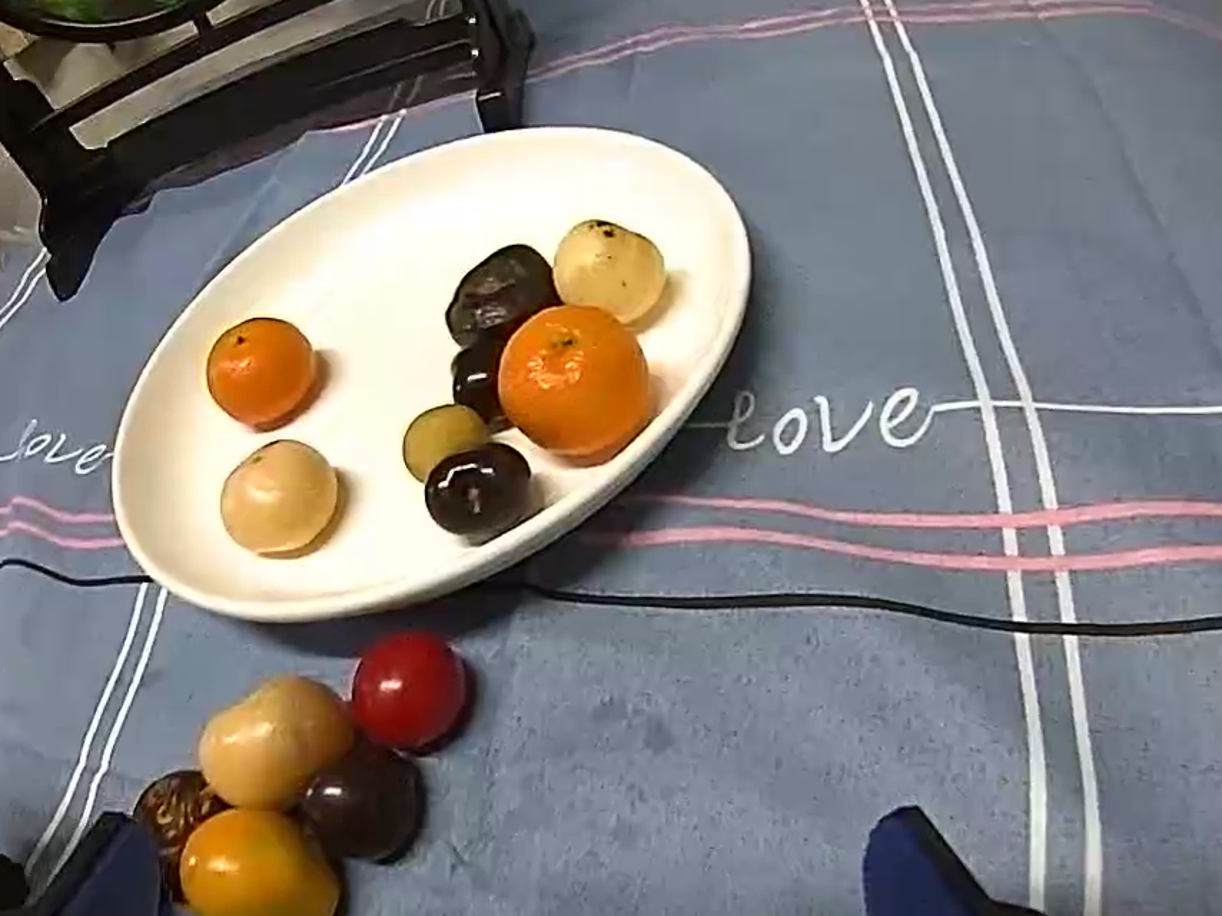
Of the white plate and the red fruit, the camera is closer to the red fruit.
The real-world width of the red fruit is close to 32 mm.
